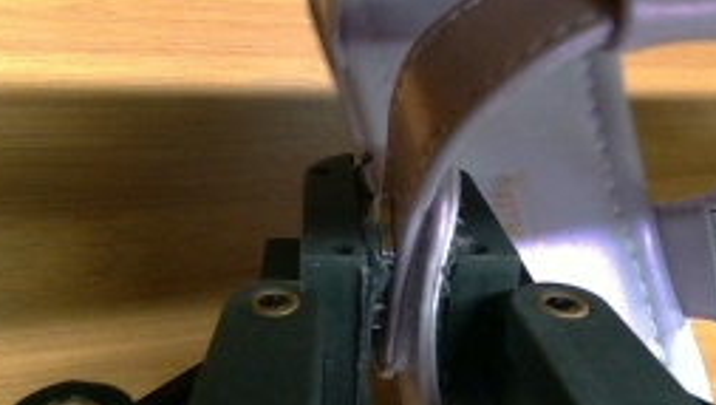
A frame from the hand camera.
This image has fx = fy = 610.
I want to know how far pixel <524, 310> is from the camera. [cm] Roughly 7.4 cm
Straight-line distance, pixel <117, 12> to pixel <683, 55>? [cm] Roughly 24.6 cm
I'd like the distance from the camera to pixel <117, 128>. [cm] Roughly 16.1 cm
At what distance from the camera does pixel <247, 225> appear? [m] Roughly 0.153 m
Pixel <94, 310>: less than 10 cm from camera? No
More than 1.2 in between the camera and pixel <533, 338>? Yes
